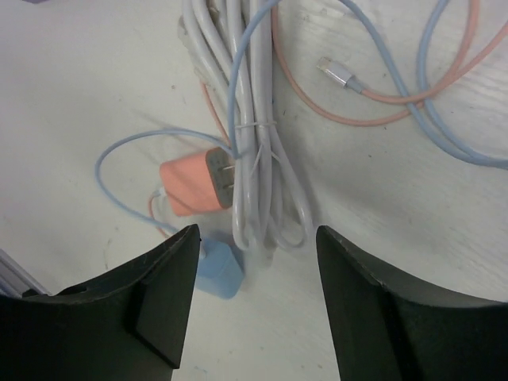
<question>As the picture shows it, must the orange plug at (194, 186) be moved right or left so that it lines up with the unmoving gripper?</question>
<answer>right</answer>
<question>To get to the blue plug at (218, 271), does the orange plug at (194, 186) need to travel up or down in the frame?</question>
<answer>down</answer>
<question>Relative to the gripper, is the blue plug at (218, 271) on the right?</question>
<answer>no</answer>
